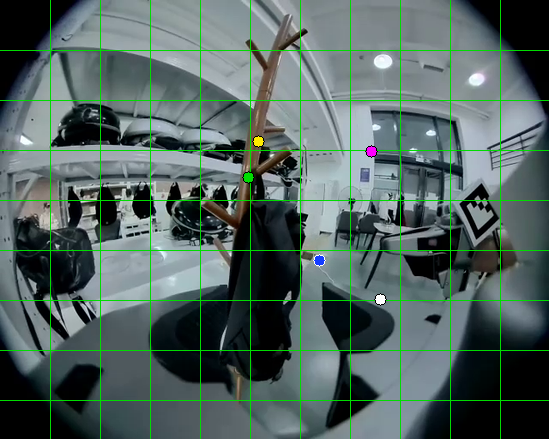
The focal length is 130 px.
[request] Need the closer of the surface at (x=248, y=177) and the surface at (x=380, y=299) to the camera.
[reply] the surface at (x=248, y=177)
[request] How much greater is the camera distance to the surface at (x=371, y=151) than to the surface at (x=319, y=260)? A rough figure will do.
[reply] 1.28 meters
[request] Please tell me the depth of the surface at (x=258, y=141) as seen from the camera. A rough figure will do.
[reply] 0.25 meters
